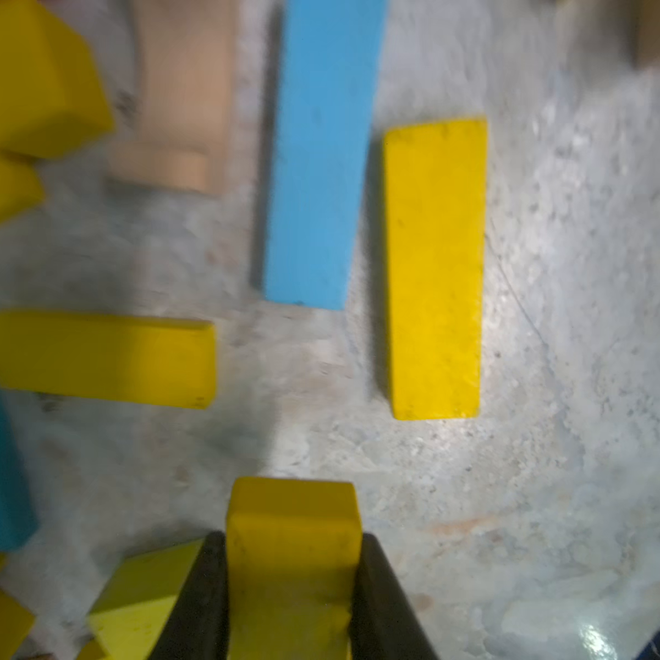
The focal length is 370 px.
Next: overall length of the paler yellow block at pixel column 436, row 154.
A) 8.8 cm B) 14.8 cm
A
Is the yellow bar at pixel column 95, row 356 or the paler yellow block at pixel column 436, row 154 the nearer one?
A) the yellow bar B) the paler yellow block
B
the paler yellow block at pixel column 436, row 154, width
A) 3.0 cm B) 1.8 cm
A
